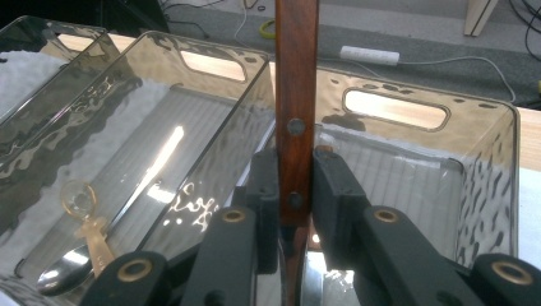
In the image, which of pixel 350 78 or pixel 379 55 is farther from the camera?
pixel 379 55

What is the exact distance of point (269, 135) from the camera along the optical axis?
294 millimetres

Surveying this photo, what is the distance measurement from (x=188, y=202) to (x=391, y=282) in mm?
169

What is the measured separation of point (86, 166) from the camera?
28.3cm

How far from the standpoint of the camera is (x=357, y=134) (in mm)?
283

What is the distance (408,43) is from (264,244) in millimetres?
1532

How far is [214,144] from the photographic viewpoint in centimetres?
21.0

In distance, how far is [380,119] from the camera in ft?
0.838

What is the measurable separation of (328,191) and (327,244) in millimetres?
15

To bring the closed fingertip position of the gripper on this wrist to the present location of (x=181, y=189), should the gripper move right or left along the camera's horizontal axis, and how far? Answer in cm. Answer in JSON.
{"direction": "left", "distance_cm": 6.8}

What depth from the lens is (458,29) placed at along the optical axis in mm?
1352

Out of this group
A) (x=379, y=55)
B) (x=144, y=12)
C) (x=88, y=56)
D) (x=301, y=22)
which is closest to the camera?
(x=301, y=22)

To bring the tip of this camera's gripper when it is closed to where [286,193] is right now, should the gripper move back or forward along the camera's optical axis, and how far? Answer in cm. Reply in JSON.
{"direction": "back", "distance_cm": 2.2}

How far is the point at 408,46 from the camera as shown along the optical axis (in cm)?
132.6

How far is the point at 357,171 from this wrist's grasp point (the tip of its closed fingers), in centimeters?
16.7

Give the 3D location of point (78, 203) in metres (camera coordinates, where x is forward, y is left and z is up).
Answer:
(0.274, 0.191, -0.050)

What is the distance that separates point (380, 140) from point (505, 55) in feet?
4.584

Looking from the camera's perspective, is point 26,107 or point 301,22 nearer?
point 301,22

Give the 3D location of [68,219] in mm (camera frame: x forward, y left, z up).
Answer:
(271, 199, -65)

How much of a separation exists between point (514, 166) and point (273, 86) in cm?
19.7

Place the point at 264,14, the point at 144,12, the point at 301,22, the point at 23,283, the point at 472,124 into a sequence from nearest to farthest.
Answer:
the point at 301,22, the point at 472,124, the point at 23,283, the point at 144,12, the point at 264,14

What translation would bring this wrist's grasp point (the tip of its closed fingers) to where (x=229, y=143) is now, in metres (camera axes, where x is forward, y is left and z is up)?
(0.117, 0.043, 0.015)

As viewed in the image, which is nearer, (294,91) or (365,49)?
(294,91)

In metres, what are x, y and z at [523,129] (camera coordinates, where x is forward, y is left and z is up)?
(0.265, -0.244, 0.023)

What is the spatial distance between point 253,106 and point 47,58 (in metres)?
0.354

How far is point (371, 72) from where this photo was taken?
1256mm

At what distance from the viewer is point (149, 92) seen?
0.330 metres
